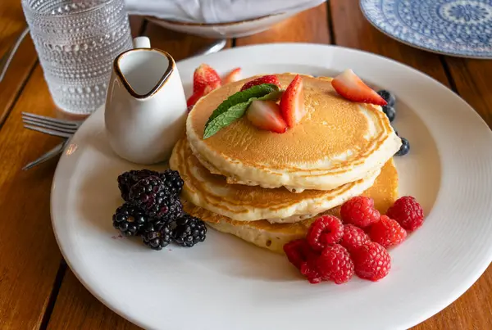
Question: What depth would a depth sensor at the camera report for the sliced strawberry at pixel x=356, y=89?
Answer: about 0.540 m

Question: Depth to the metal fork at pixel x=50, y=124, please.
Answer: about 0.596 m

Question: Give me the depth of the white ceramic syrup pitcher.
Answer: about 0.528 m

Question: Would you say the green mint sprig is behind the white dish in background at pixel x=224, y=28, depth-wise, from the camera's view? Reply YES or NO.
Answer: NO

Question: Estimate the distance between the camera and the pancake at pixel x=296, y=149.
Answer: about 0.501 m

